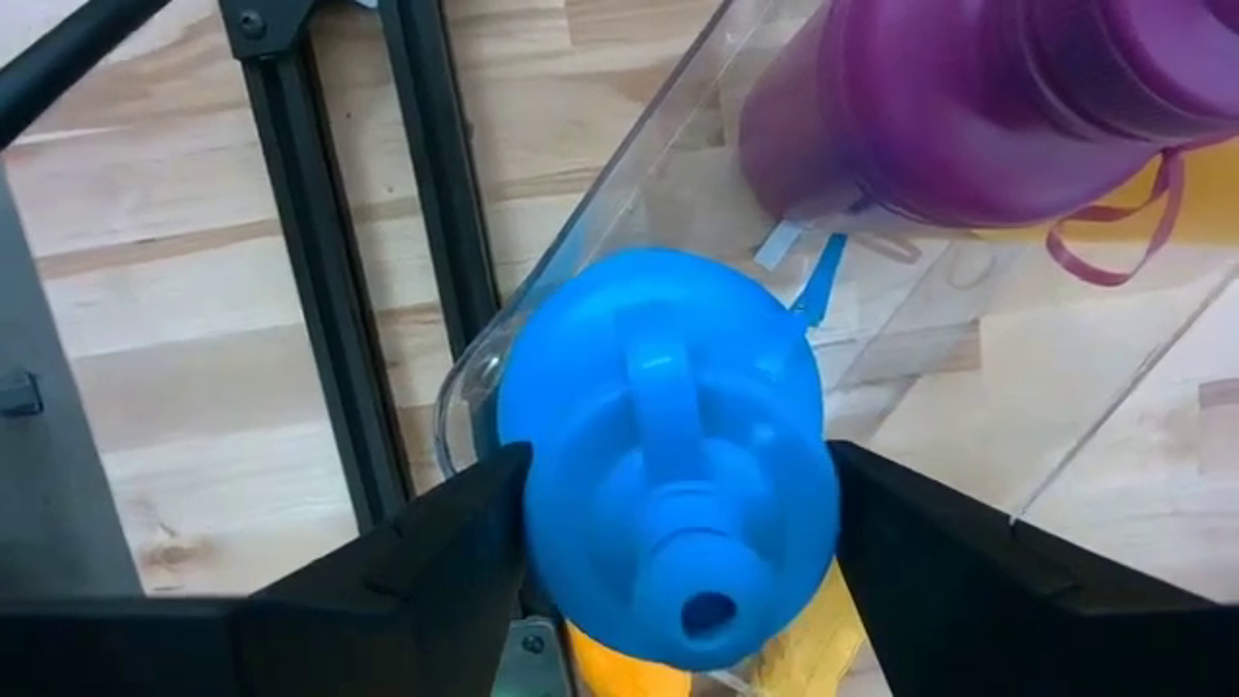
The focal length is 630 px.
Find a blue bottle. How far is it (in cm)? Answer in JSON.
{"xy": [666, 446], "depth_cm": 7.8}
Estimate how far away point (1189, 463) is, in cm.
28.4
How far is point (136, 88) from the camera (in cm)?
25.0
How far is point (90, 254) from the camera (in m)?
0.26
